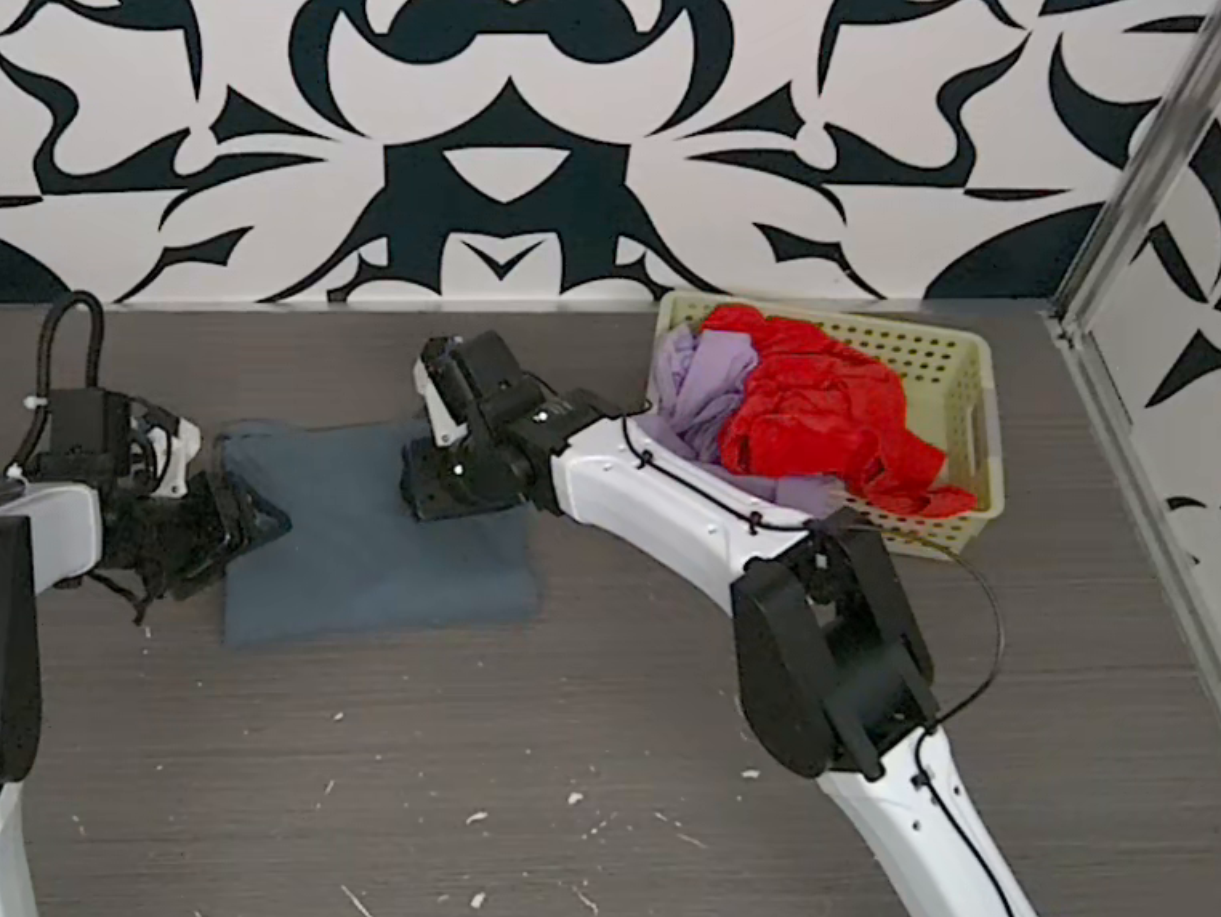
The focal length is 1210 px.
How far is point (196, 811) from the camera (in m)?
0.912
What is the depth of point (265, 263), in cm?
123.5
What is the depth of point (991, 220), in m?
1.205
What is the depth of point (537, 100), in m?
1.102
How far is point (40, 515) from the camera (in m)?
0.691
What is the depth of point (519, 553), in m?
1.020
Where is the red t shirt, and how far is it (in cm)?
(811, 408), 100.3 cm
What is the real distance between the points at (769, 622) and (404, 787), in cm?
38.4
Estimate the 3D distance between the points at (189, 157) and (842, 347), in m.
0.639
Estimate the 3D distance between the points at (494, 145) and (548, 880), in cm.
64.4
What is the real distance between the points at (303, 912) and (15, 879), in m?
0.287
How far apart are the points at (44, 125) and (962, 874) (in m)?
0.950
